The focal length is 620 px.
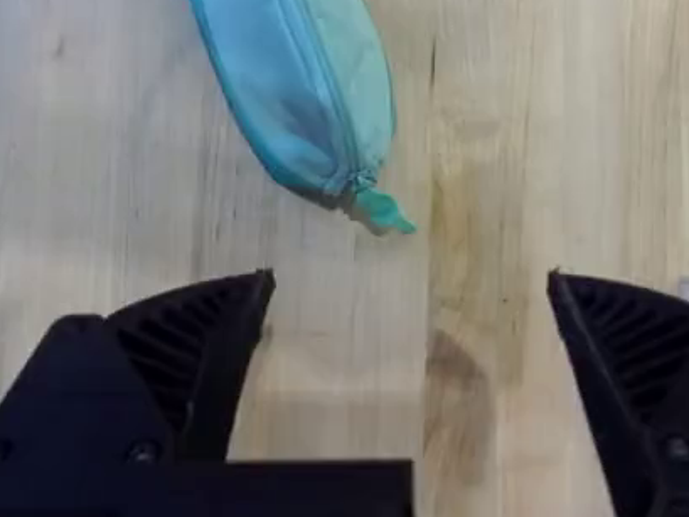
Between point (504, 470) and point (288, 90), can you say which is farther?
point (504, 470)

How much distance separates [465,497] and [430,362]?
8.2 cm

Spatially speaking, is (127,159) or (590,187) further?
(590,187)

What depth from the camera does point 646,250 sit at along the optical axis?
1.298 feet

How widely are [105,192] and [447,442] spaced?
0.237 meters

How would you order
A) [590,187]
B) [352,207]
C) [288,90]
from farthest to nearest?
[590,187] > [352,207] > [288,90]

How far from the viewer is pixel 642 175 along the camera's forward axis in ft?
1.309

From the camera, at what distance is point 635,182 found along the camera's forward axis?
0.398 m

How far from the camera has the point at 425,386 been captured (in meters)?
0.364

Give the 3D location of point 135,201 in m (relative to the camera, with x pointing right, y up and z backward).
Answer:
(-0.112, 0.031, -0.344)

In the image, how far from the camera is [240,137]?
35.5 cm

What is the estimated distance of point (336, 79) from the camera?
0.282m

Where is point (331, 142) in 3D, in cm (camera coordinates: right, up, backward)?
(-0.6, 5.5, -29.3)

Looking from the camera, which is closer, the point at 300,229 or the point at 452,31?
the point at 300,229

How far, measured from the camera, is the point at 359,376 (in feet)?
1.174

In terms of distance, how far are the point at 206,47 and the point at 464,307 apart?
211 millimetres

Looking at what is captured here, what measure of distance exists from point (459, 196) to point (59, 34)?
240mm

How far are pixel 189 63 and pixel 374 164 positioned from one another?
128mm

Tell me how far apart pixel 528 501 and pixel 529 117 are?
0.786 feet

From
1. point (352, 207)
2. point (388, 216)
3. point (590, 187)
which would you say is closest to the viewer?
point (388, 216)

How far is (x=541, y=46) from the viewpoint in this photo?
0.392 metres

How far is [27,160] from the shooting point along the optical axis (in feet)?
1.104

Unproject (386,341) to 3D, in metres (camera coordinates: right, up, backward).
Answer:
(0.025, -0.048, -0.362)
